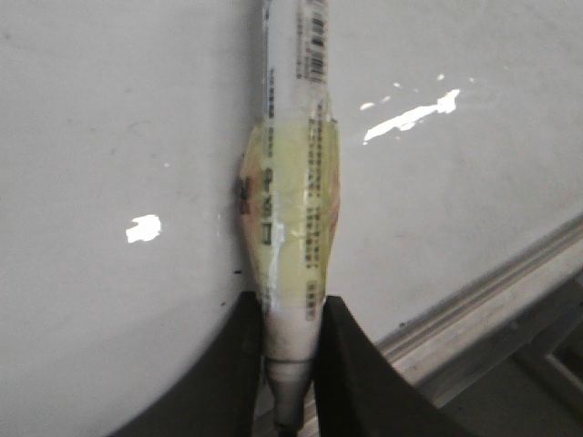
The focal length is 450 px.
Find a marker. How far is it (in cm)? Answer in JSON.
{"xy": [288, 202], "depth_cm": 9.7}
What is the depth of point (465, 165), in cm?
16.2
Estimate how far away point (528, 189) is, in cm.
17.5
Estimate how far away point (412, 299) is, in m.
0.155
